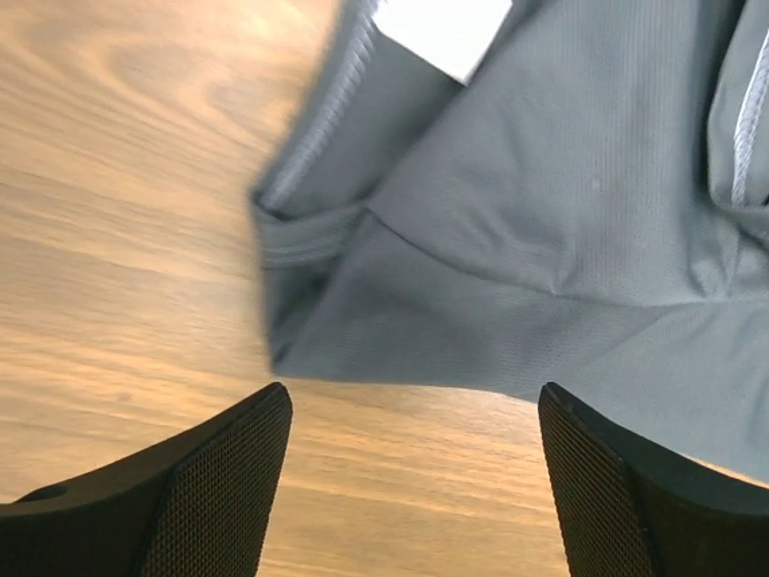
Say whether the arm needs to shift left or right to align with the white label.
right
Teleop check — nudging the hand 10 centimetres forward, would it still be short of the white label? Write 1 for yes and 0 for no.
0
